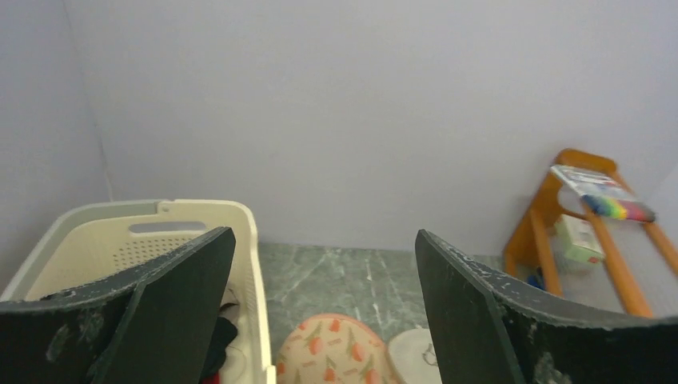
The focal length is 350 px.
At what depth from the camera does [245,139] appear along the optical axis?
2.132 ft

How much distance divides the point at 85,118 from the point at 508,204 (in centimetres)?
85.7

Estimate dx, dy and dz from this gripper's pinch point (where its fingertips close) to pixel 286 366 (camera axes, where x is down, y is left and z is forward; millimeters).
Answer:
(243, 72, 373)

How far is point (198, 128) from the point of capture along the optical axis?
63.1cm

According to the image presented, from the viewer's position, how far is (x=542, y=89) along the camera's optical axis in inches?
25.08

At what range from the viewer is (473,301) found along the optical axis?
0.09 meters

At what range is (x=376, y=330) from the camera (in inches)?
24.78

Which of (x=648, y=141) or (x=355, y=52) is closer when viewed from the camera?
(x=355, y=52)

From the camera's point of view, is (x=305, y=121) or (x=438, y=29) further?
(x=305, y=121)

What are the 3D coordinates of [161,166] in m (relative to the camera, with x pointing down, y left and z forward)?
(-0.053, 0.344, 0.667)

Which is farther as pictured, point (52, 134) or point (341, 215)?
point (341, 215)

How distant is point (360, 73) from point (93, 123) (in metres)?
0.48

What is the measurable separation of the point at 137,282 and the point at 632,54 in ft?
2.71

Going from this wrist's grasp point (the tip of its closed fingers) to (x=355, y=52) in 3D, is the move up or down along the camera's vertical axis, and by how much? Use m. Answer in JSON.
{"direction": "up", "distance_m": 0.256}

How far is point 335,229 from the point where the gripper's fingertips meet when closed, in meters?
0.63

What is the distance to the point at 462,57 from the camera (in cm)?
59.4

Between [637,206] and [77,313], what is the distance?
69.4cm

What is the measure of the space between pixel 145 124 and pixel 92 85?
98 mm

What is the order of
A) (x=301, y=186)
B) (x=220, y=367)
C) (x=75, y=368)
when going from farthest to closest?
(x=301, y=186) → (x=220, y=367) → (x=75, y=368)

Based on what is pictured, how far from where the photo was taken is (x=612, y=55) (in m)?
0.61

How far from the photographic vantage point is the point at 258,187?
2.323 ft

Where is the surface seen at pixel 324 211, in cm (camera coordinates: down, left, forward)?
(3.8, 3.0, 75.3)

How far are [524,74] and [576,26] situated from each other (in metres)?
0.10

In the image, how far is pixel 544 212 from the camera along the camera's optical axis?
75.2cm

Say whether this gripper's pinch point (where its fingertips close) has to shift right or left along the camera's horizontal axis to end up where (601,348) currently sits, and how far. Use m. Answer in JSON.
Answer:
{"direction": "right", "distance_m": 0.043}

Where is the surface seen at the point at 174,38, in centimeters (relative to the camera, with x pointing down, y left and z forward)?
(-24.9, 26.1, 54.6)

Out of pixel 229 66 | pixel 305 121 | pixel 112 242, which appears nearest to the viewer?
pixel 112 242
